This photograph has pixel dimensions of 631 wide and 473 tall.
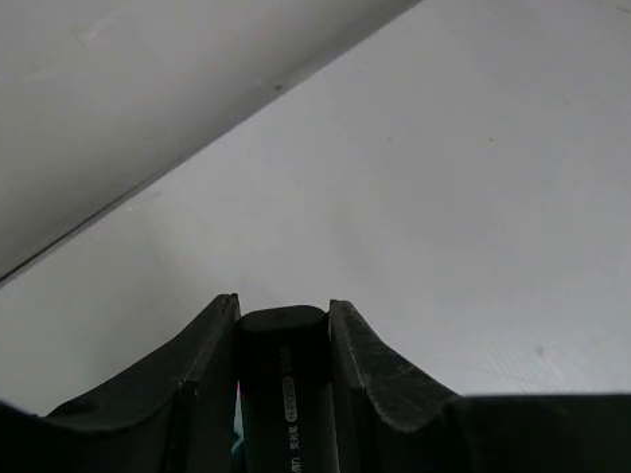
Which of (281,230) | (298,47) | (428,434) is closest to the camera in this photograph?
(428,434)

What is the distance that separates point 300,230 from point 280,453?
239mm

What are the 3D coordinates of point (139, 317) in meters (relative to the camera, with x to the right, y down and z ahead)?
(-0.123, 0.057, 0.365)

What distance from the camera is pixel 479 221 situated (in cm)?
35.7

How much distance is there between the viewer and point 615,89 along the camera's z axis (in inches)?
14.50

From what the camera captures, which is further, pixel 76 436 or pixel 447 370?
pixel 447 370

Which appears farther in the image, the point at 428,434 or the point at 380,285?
the point at 380,285

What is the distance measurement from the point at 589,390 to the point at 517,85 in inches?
8.31

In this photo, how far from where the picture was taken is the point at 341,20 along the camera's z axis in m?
0.41

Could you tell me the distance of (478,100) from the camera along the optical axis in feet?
1.23

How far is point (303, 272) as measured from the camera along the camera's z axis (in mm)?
361

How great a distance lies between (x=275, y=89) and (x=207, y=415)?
1.181 ft

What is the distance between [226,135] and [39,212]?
0.504ft

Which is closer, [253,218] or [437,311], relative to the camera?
[437,311]

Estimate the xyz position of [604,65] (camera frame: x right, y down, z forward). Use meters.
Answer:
(0.203, -0.120, 0.373)

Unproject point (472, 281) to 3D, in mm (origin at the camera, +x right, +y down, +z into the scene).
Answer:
(104, 30, 349)

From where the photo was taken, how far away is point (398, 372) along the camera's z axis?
0.294ft

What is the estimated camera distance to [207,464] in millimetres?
87

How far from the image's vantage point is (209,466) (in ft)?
0.29

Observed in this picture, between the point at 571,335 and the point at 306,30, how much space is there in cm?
28.4

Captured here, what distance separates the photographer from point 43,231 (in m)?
0.41

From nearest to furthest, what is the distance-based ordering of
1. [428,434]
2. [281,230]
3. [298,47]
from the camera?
[428,434] < [281,230] < [298,47]

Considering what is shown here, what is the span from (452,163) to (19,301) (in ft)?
1.07
